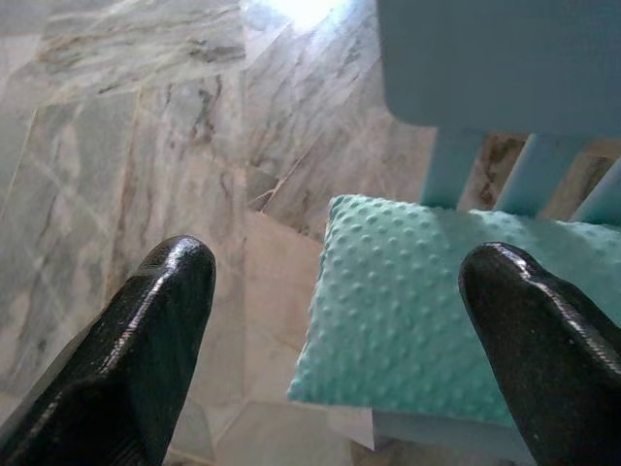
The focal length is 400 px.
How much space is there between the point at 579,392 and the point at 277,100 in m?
1.100

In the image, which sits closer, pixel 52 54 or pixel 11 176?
pixel 11 176

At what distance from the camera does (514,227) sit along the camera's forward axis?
1.418 ft

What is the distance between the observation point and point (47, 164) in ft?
3.526

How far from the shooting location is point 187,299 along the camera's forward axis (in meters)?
0.084

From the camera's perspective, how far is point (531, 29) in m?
0.288

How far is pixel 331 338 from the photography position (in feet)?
1.363

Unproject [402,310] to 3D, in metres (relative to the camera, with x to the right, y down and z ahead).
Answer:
(0.090, 0.075, 0.401)

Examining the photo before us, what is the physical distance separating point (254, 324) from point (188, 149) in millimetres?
511

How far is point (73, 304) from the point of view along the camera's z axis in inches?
34.91

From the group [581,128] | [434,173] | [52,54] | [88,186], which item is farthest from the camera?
[52,54]

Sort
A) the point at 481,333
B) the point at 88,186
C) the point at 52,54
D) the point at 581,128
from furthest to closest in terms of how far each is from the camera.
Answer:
1. the point at 52,54
2. the point at 88,186
3. the point at 581,128
4. the point at 481,333

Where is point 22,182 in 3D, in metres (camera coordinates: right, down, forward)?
(-0.791, -0.150, 1.058)

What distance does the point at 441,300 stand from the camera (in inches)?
15.57

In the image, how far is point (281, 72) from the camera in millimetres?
1125

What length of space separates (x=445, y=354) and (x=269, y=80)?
961 mm

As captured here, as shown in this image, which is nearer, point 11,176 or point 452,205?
point 452,205

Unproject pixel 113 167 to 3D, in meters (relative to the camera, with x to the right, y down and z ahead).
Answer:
(-0.536, -0.186, 1.041)

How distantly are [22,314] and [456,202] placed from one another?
96.2 cm

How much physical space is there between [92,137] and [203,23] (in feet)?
1.700

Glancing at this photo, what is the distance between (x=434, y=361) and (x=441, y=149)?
0.218m

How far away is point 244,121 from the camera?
3.473ft

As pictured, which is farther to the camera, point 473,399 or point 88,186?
point 88,186
